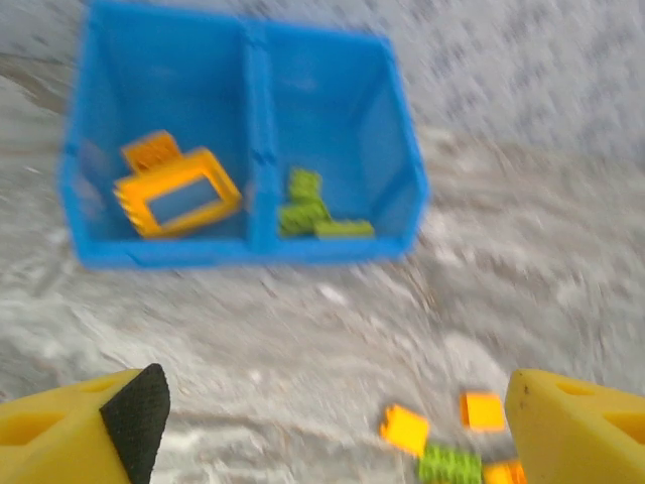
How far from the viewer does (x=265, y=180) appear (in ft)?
1.077

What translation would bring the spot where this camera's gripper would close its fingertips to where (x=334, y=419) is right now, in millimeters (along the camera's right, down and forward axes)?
(5, 133, 280)

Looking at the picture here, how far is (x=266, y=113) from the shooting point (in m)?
0.357

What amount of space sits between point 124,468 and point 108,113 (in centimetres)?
39.3

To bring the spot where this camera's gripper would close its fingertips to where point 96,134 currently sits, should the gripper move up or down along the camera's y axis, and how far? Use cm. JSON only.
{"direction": "up", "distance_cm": 13.2}

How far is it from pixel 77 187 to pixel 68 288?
11.4cm

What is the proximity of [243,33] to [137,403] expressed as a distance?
0.403 m

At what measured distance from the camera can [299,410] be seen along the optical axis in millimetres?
369

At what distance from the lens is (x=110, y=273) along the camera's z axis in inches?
14.77

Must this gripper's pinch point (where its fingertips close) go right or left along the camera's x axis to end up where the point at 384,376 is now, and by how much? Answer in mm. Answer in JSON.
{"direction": "right", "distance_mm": 57}

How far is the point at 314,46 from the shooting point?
0.425m

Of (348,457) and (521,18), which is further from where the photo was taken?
(521,18)

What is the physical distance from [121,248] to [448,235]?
0.364 meters

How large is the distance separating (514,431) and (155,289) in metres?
0.357

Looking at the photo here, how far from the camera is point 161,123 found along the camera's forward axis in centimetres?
44.9

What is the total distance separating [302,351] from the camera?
392 millimetres

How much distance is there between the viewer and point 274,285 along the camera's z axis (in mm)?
411

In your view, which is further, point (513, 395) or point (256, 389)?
point (256, 389)

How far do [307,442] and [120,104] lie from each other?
0.397 m

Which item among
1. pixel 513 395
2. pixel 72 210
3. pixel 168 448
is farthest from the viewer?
pixel 168 448

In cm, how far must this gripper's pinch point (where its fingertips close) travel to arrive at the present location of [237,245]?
27.9

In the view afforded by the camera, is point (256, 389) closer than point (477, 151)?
Yes

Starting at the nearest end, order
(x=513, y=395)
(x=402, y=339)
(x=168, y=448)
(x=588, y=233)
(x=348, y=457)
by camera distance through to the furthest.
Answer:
1. (x=513, y=395)
2. (x=168, y=448)
3. (x=348, y=457)
4. (x=402, y=339)
5. (x=588, y=233)

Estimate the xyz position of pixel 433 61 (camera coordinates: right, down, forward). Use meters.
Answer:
(0.129, -0.220, 0.477)

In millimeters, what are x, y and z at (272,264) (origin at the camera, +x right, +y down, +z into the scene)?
(-58, 23, 420)

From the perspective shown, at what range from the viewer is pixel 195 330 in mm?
374

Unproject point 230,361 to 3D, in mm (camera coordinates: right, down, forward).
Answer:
(-91, 112, 371)
